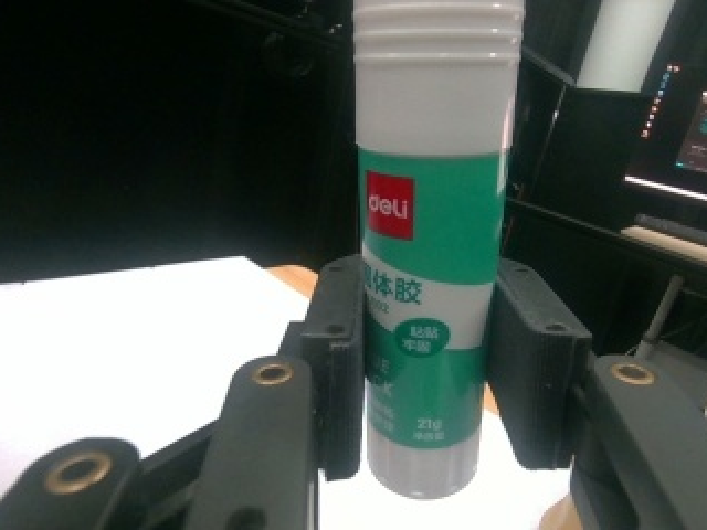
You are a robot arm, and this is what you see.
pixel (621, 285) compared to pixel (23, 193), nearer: Pixel (23, 193)
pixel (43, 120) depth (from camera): 1.0 m
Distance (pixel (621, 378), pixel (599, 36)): 2.2 m
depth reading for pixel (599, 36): 1.8 m
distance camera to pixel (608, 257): 1.6 m
